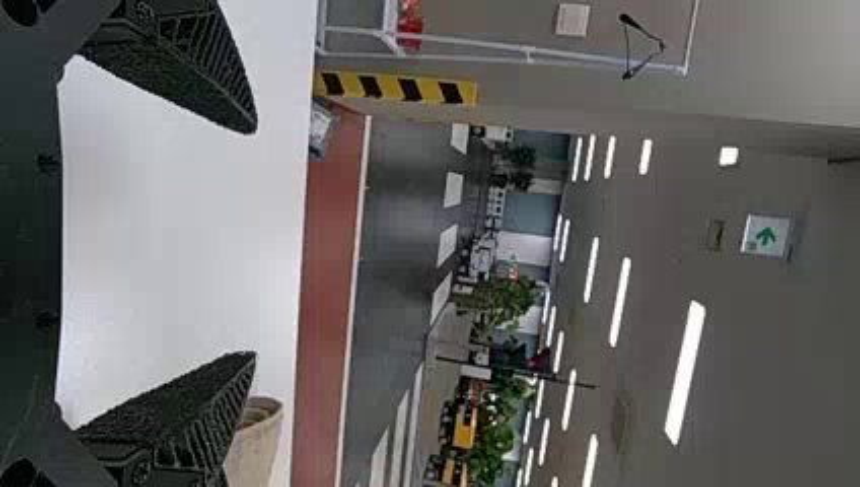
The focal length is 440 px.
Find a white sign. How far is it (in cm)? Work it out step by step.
Location: (769, 230)
Opposite edges: (746, 232), (787, 239)
Size in the image = √((787 − 746)² + (239 − 232)²) = 42 px
Physical size ≈ 23.0 cm
Depth = focal length × physical size / size in the image = 440 × 23.0 / 42 = 241.0 cm
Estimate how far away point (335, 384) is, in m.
3.13
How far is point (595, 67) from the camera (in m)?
1.81
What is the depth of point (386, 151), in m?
3.51
